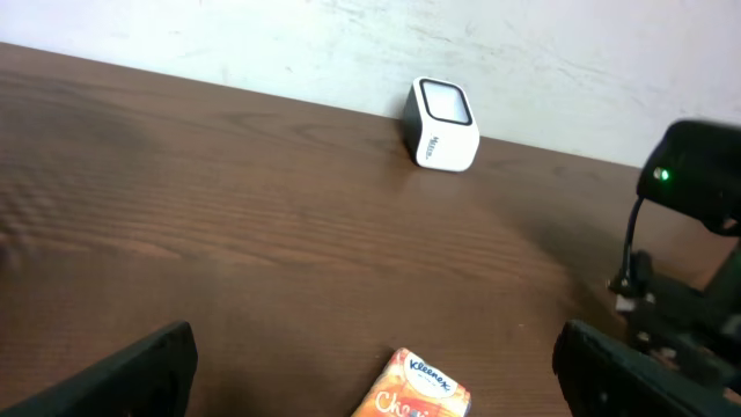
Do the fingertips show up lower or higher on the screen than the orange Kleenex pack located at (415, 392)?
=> Higher.
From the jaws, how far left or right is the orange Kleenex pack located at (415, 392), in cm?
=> Right by 2.6 centimetres.
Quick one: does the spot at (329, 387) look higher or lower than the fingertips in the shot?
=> Lower.
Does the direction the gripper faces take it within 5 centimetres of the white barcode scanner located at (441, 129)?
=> No.
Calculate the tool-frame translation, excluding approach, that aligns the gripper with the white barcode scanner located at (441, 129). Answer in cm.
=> Right by 8.8 centimetres; down by 4.8 centimetres.
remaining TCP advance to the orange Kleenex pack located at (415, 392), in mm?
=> 85 millimetres.
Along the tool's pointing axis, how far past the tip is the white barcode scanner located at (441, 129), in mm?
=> 409 millimetres.
